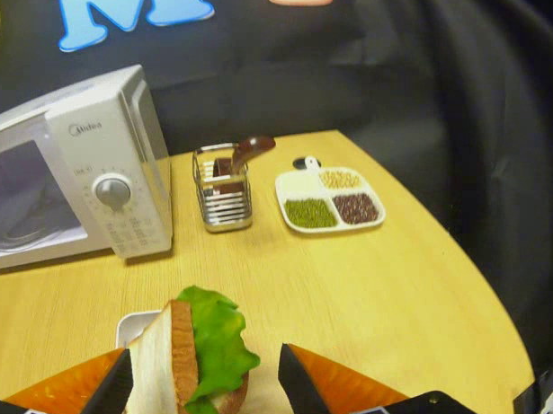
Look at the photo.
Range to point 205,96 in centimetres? 55.7
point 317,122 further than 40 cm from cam Yes
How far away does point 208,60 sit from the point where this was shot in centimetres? 52.0
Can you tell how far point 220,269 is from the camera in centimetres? 35.0
